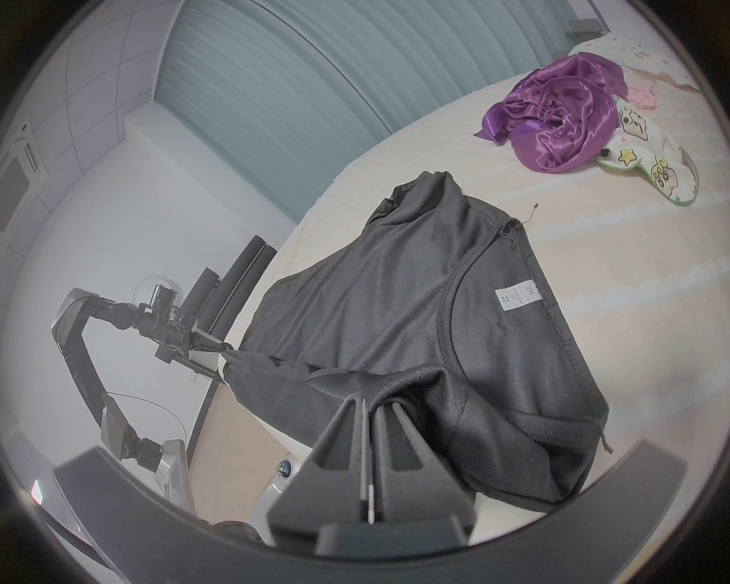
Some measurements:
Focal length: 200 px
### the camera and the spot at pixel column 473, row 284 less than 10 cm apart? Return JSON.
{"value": false}

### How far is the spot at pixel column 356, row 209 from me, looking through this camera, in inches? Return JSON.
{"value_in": 18.7}

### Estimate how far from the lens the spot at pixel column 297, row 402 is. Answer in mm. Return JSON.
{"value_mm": 194}

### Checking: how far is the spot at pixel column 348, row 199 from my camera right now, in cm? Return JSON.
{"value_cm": 59.8}

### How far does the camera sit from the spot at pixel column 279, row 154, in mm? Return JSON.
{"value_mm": 1631}

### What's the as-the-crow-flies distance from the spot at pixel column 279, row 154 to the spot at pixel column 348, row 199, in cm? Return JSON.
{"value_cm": 170.0}

